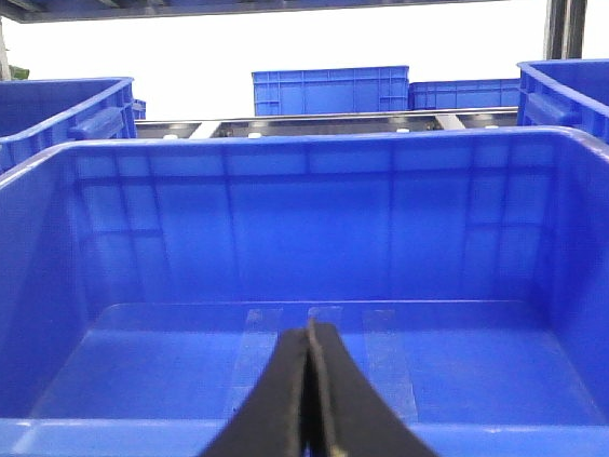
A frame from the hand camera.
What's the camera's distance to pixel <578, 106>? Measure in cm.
53.0 cm.

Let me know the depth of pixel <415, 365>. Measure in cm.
42.3 cm.

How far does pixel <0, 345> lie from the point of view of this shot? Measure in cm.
35.6 cm.

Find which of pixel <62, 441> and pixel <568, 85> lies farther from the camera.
Pixel <568, 85>.

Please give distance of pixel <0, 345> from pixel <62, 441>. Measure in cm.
23.1 cm.

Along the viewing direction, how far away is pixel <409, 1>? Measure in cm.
184.0 cm.

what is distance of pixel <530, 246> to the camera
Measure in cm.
46.6 cm.

